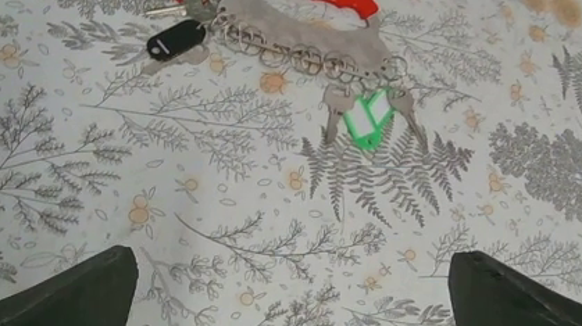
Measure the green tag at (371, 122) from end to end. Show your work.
Actual span ≈ 4.3 cm
Edge pixels: (361, 95), (380, 143)
Apparent span = sqrt((380 - 361)^2 + (143 - 95)^2) = 52 px
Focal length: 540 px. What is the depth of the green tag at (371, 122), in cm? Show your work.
Depth = focal length * actual span / apparent span = 540 * 4.3 / 52 = 44.7 cm
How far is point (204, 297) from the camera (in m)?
0.367
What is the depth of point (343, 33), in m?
0.456
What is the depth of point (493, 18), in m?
0.519
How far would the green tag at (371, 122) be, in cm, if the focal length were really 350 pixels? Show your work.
Depth = focal length * actual span / apparent span = 350 * 4.3 / 52 = 28.9 cm
